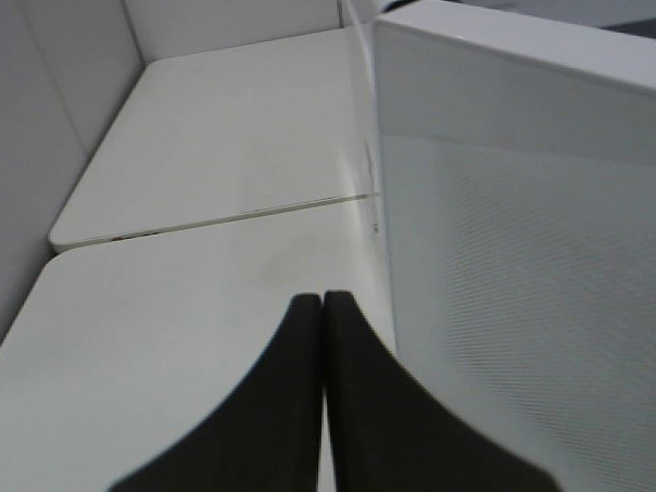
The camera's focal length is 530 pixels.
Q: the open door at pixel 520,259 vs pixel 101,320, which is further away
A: It's pixel 101,320.
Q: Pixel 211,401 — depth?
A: Around 410mm.
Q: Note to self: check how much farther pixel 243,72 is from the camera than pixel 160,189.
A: That's about 327mm.
